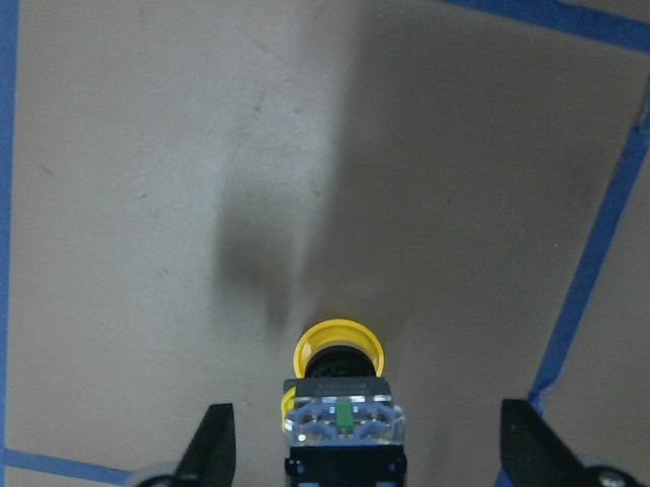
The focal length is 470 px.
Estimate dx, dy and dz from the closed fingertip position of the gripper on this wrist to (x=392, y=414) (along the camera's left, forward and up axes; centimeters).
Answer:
(-0.8, -1.1, 0.4)

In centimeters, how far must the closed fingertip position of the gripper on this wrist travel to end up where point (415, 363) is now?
5.8

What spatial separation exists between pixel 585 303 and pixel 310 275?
12.0 centimetres

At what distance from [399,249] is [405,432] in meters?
0.091

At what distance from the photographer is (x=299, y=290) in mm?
201

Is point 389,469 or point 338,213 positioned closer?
point 389,469

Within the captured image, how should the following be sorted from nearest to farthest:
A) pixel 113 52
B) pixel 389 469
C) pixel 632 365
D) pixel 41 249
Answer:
pixel 389 469, pixel 113 52, pixel 41 249, pixel 632 365

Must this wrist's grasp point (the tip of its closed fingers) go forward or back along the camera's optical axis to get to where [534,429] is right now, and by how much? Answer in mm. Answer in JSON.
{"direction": "back", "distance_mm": 35}

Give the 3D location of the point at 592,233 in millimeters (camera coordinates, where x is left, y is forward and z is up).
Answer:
(-110, 196, 5)

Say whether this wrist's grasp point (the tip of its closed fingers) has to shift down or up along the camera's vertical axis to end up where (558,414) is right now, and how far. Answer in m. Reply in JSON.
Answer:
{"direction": "down", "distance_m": 0.022}

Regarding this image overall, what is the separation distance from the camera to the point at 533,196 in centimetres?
19.1

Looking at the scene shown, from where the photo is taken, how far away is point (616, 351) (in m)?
0.212

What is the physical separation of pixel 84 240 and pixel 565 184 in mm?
197

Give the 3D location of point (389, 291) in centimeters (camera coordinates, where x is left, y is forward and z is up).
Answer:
(-2.6, 20.2, -2.0)

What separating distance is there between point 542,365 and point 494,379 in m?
0.023

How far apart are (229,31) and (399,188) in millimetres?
87

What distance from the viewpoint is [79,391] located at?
0.699 ft

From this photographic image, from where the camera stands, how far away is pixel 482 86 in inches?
7.05

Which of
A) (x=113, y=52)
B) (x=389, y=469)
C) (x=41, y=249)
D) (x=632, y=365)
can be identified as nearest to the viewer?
(x=389, y=469)

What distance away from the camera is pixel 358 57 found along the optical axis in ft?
0.575

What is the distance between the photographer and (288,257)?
0.197m

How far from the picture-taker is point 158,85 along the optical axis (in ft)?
0.580

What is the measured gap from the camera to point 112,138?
0.597 feet

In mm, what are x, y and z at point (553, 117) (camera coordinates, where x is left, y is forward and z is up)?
(-87, 183, 50)

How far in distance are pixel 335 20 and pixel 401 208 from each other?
75mm

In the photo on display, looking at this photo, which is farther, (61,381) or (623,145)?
(61,381)

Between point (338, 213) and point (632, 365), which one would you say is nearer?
point (338, 213)
